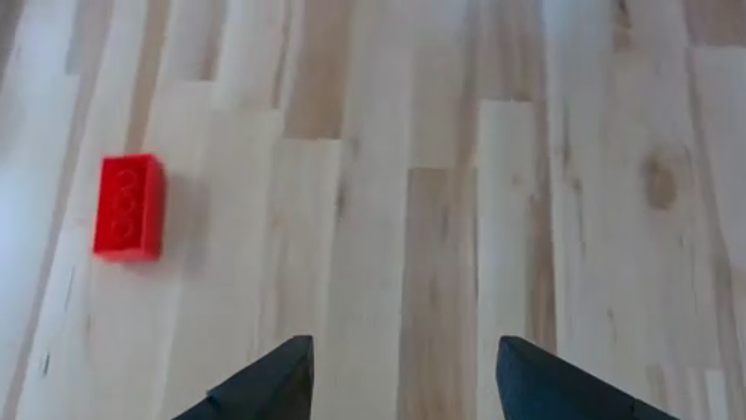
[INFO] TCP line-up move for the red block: Left 157 millimetres, then up 13 millimetres.
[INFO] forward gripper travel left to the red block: 206 millimetres.
